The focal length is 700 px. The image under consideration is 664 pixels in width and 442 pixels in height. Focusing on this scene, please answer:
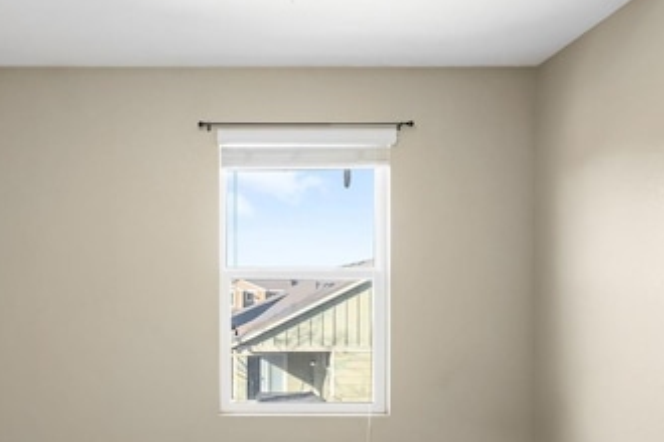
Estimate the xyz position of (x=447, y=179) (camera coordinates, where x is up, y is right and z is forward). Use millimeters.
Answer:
(202, 585, 3830)

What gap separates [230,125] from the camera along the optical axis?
3.66 meters

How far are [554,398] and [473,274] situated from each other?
732 mm

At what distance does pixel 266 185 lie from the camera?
3.80 metres

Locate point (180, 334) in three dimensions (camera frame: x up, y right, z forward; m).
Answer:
(-0.59, -0.79, 3.54)

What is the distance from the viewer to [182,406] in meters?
3.51

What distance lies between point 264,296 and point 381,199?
81 cm

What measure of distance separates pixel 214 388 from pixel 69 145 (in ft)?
4.82

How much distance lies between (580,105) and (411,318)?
1.27 m

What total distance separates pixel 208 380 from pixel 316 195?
1145 mm

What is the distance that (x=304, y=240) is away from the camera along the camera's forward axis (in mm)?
3792

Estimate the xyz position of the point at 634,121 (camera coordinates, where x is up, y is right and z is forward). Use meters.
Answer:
(0.38, 1.19, 3.07)

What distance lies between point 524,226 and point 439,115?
28.6 inches

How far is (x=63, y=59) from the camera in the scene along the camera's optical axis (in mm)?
3434

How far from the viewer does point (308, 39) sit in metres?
3.34

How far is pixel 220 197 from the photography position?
3.63 m

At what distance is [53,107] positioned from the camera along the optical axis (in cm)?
354

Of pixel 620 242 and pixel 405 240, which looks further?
pixel 405 240

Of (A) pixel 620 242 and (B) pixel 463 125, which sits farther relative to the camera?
(B) pixel 463 125

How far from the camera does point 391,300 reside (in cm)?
374
